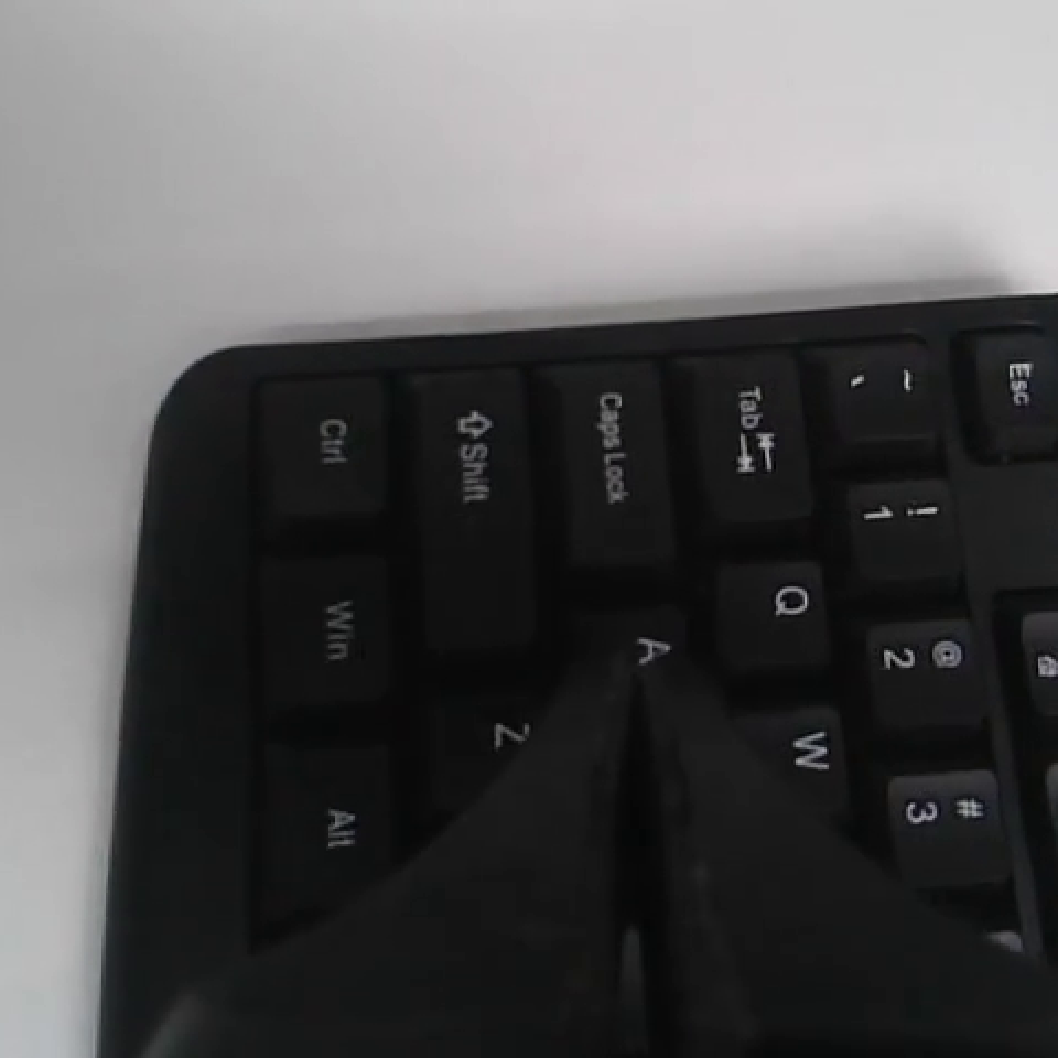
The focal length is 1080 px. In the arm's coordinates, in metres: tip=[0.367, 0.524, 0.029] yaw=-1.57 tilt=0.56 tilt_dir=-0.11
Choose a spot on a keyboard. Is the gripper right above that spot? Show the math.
Keyboard: pixel (889, 512)
Going straight down, the gripper lands at: (606, 770)
Error right in the image ~ 0.036 m
Error up in the image ~ 0.035 m
Image right, in the arm's axes = (cos(yaw), sin(yaw)) = (cos(-1.57), sin(-1.57)) = (0.001, -1.000)
Image up, in the arm's axes = (-sin(yaw), cos(yaw)) = (1.000, 0.001)
Move = error right * image right + error up * image up = 0.036 * (0.001, -1.000) + 0.035 * (1.000, 0.001) = (0.035, -0.036) m
New position = tip + move = (0.367, 0.524) + (0.035, -0.036) = (0.402, 0.488) m
Distance to move = sqrt(0.035**2 + (-0.036)**2) = 0.050 m
Lined up (within 0.02 m)? 0.050 >= 0.02, so no
